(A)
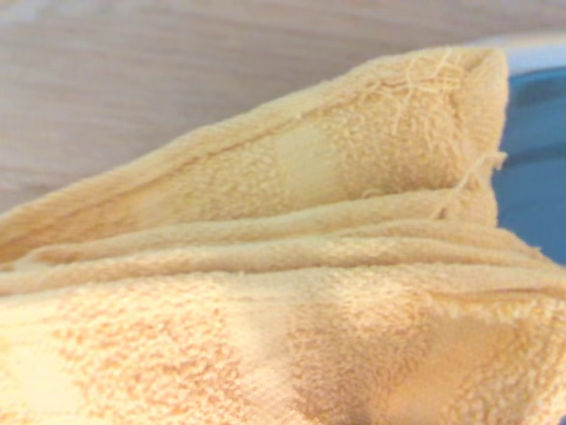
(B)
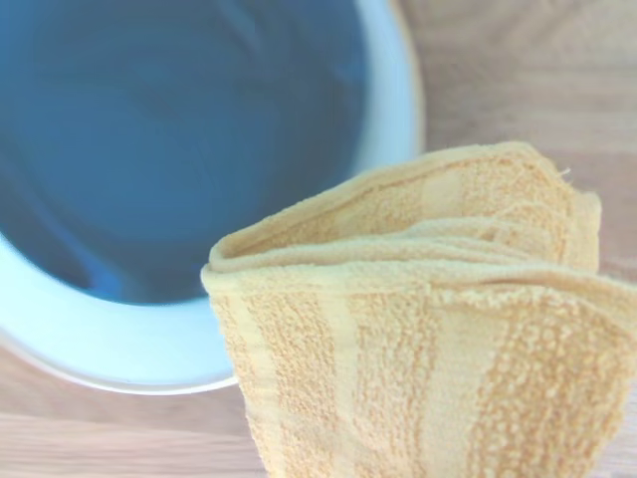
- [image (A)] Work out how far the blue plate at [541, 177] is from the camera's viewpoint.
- I'd estimate 17.1 cm.
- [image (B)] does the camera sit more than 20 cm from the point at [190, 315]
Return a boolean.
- true
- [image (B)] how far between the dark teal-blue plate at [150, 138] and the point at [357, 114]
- Straight line: 10.2 cm.
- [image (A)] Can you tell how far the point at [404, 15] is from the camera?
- Approximately 17.2 cm.
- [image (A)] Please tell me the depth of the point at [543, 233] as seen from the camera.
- It's 17.2 cm away.
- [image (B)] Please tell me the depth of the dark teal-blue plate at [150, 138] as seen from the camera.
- It's about 29.4 cm away.
